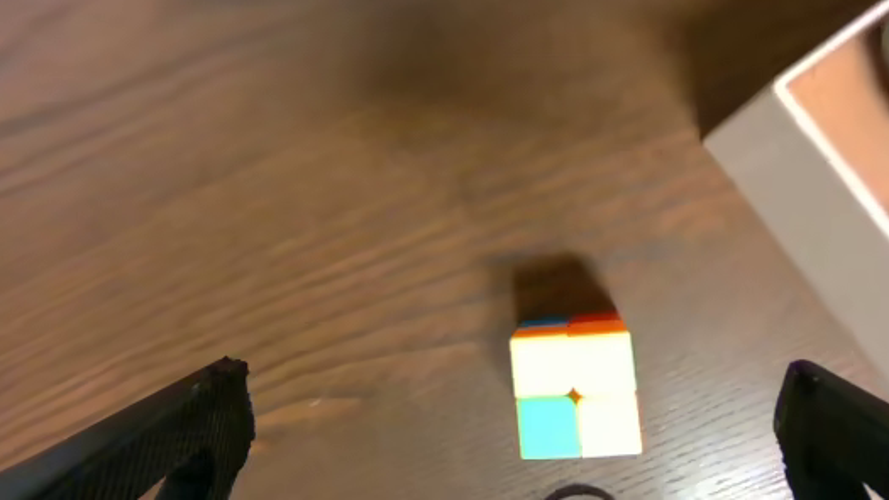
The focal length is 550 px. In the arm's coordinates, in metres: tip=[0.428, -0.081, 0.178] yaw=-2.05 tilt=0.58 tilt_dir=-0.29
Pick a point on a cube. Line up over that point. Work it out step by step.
Cube: at (544, 414)
Spot straight below the gripper: (547, 305)
Offset right in the picture ~ 0.001 m
Offset up in the picture ~ -0.040 m
Picture right, in the arm's axes = (cos(yaw), sin(yaw)) = (cos(-2.05), sin(-2.05)) = (-0.461, -0.887)
Picture up, in the arm's axes = (-sin(yaw), cos(yaw)) = (0.887, -0.461)
Move = offset right * picture right + offset up * picture up = 0.001 * (-0.461, -0.887) + (-0.040) * (0.887, -0.461) = (-0.036, 0.018) m
Goal = tip + move = (0.428, -0.081) + (-0.036, 0.018) = (0.392, -0.063) m
Length of the move = sqrt((-0.036)**2 + 0.018**2) = 0.040 m
Lined up before moving (within 0.02 m)? 0.040 >= 0.02, so no
